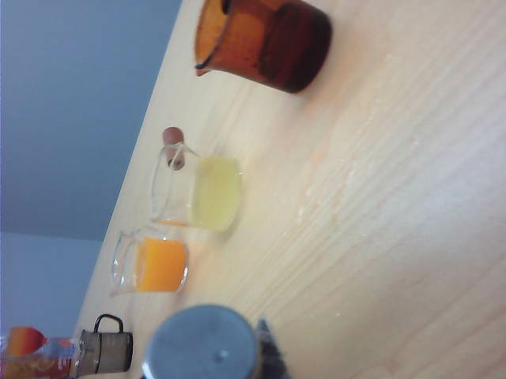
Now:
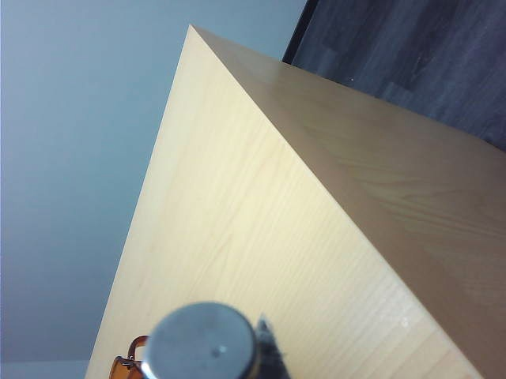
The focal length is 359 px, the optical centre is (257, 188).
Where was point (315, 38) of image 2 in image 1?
out of view
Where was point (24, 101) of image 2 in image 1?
out of view
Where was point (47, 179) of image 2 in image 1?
[67, 38]
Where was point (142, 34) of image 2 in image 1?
out of view
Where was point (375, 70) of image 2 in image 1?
out of view
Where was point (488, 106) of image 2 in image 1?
out of view
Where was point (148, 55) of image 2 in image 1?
out of view
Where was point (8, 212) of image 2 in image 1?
[26, 72]
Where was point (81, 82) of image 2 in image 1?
out of view
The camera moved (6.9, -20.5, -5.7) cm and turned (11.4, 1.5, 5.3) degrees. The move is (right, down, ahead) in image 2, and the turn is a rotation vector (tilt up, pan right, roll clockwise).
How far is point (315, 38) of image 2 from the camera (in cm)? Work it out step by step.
Match in image 1: out of view, so can't triangulate
Depth ≈ 179.5 cm
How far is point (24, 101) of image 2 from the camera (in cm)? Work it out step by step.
Match in image 1: out of view, so can't triangulate
Depth ≈ 145.6 cm
